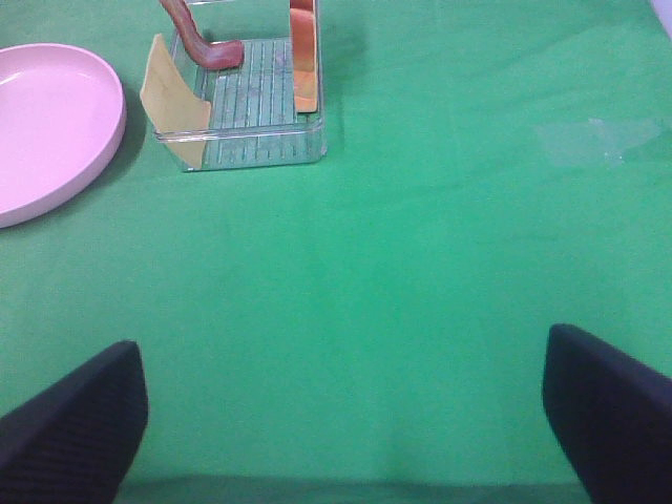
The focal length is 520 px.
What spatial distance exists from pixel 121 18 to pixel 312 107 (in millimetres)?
269

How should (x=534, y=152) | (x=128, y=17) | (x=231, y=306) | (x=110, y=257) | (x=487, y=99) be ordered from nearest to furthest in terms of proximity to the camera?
(x=231, y=306) < (x=110, y=257) < (x=534, y=152) < (x=487, y=99) < (x=128, y=17)

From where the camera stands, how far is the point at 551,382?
11.7cm

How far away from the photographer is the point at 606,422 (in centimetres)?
9.7

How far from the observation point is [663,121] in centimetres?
43.6

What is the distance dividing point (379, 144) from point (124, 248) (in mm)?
219

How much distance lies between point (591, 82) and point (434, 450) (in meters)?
0.347

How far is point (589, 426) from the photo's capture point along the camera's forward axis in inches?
4.04

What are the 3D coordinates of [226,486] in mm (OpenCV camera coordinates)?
(-63, 145, 304)

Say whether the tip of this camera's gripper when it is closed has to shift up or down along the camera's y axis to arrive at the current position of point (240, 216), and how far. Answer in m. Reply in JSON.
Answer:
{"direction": "up", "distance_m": 0.044}

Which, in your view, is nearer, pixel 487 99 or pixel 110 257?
pixel 110 257

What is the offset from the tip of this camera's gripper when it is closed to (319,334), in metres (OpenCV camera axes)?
(-0.011, 0.037, 0.230)

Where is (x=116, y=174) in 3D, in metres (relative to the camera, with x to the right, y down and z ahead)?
(-0.184, -0.049, 0.441)

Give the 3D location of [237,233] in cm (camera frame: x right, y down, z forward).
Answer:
(-7.5, 0.0, 40.0)

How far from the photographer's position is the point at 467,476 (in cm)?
29.8

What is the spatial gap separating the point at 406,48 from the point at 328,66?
0.258ft

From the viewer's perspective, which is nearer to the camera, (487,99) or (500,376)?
(500,376)

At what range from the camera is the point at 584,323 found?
0.343 m

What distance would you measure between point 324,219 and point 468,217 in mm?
108

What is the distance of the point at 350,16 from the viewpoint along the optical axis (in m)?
0.544

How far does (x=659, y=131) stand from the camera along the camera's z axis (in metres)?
0.429

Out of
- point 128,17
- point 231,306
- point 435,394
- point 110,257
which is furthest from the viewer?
point 128,17

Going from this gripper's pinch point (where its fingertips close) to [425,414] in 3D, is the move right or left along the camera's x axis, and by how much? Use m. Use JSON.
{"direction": "right", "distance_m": 0.054}

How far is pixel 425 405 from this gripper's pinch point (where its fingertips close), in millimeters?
220

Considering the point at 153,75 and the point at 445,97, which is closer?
the point at 153,75

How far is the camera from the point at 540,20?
20.42 inches

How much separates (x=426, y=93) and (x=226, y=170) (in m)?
0.191
